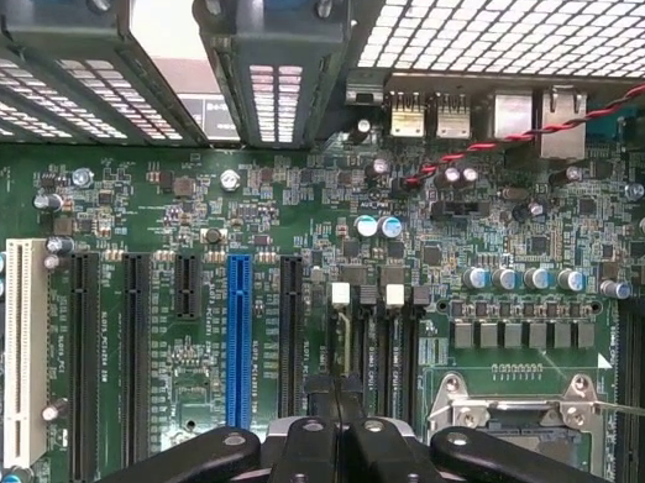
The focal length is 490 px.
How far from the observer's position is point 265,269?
198 millimetres

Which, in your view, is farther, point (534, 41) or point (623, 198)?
point (623, 198)

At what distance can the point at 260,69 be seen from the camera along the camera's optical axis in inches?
4.20

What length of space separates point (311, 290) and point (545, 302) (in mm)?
99

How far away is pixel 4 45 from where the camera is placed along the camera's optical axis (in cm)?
9.1

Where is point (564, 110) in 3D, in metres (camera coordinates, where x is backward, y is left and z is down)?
(-0.178, -0.087, -0.048)

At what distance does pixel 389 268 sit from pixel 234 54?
11.8cm

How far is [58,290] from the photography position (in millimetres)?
191

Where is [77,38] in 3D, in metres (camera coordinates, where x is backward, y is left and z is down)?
(-0.089, 0.046, -0.038)

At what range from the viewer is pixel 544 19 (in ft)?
0.420

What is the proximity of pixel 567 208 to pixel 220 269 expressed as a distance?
0.148 m

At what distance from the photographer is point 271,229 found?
0.198m

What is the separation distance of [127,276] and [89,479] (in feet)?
0.269

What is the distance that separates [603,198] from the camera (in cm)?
21.0

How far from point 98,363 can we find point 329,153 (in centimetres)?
12.6

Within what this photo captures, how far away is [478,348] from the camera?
0.674 feet

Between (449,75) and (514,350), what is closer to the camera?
(449,75)

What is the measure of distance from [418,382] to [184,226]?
116 millimetres

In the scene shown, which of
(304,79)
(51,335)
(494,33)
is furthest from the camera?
(51,335)

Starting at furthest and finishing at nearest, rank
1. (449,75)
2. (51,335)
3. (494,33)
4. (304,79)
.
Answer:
(51,335), (449,75), (494,33), (304,79)

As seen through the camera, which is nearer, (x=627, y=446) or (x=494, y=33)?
(x=494, y=33)

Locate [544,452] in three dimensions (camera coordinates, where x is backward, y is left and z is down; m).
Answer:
(-0.206, -0.093, 0.089)

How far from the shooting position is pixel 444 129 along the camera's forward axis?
0.619ft
